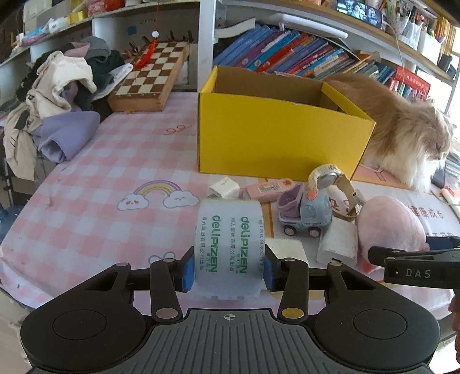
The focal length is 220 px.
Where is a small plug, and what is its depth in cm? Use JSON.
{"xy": [222, 187], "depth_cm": 24.7}
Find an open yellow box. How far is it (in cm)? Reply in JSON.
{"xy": [275, 138], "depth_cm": 26.9}
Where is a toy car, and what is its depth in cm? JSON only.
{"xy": [305, 212], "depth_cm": 21.3}
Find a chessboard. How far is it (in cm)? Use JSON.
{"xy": [149, 77], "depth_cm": 44.7}
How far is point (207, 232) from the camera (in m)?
0.132
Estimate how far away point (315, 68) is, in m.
0.563
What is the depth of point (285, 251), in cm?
18.2
